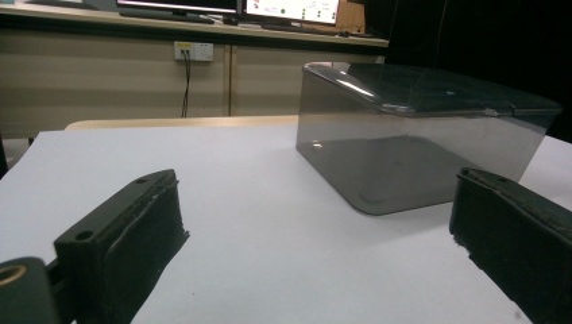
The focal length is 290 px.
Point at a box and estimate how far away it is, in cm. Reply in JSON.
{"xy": [418, 138], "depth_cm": 22.9}
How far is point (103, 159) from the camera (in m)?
0.295
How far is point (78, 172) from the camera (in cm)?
27.1
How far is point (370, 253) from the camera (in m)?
0.217
